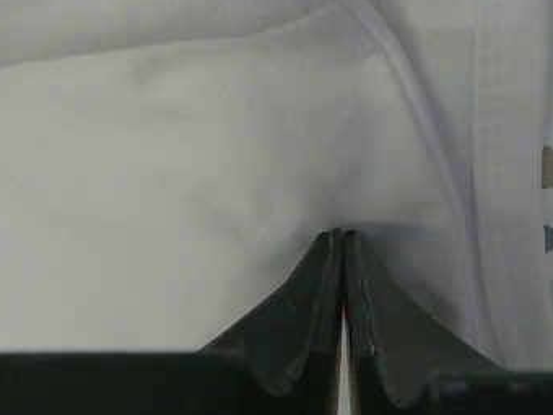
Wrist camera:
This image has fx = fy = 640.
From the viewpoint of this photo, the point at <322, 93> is 5.2 inches away.
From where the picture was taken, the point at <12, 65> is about 5.8 inches away.
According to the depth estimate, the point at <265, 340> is 3.4 inches from the camera.
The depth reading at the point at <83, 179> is 6.1 inches.
